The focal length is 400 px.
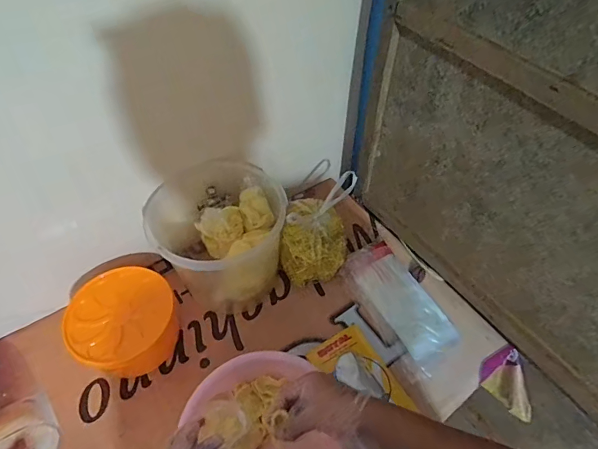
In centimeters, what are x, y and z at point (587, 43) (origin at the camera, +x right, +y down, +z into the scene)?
(34.8, -21.8, 48.0)

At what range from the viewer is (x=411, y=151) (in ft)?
2.730

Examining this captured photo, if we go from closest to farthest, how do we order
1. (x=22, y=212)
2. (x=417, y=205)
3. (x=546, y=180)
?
(x=546, y=180) → (x=22, y=212) → (x=417, y=205)

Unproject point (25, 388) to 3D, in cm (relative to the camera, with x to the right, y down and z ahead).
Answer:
(-51.5, 30.8, 77.4)

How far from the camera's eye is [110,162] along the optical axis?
2.480 feet

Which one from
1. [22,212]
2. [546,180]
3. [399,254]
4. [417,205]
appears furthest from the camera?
[399,254]

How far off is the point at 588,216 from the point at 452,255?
0.298 metres

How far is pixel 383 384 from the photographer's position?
75.6 centimetres

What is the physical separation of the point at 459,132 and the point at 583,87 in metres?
0.211

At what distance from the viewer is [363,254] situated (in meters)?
0.924

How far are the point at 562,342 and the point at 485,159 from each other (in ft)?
1.184

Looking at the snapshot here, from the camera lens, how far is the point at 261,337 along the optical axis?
3.406 feet

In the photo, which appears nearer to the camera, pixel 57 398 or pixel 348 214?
pixel 57 398

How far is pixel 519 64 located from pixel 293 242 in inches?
20.45

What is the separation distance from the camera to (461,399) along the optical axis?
76.2 centimetres

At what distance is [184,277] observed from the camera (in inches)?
35.04

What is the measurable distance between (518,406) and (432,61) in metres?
0.709

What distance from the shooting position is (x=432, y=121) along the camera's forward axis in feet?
2.454

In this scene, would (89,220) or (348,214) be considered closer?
(89,220)

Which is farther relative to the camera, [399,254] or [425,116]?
[399,254]

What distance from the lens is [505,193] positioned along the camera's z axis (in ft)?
2.230

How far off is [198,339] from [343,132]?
23.62 inches

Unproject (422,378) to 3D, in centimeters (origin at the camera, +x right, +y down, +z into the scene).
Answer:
(23.9, 29.8, 77.8)
